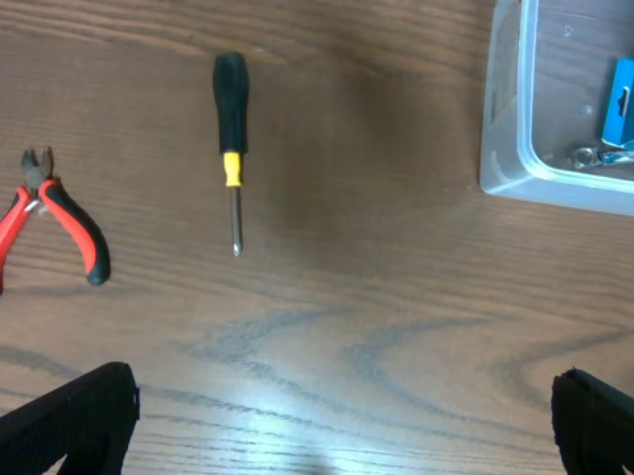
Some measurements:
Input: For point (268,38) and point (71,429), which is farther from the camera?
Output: Point (268,38)
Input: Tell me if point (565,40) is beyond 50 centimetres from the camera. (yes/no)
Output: No
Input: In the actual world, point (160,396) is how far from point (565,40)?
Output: Around 41.3 centimetres
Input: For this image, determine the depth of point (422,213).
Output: Around 31.9 centimetres
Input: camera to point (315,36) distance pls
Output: Around 33.6 centimetres
